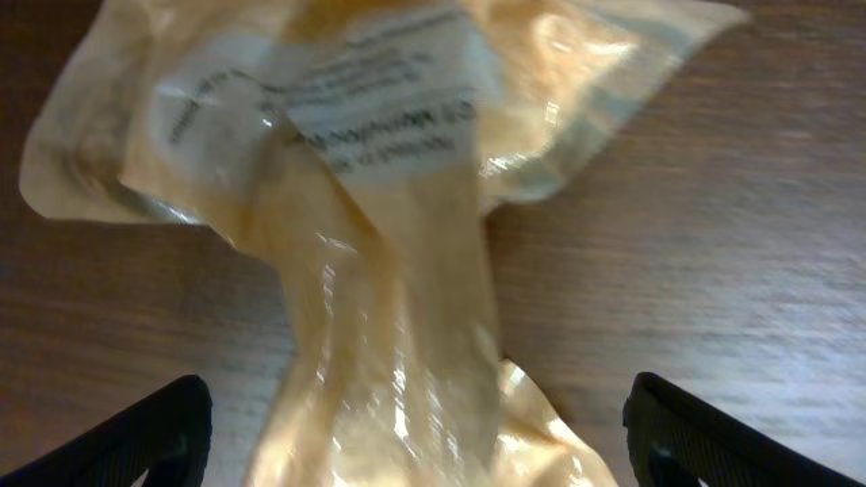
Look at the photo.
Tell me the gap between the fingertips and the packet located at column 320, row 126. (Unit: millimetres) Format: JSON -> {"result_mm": 66}
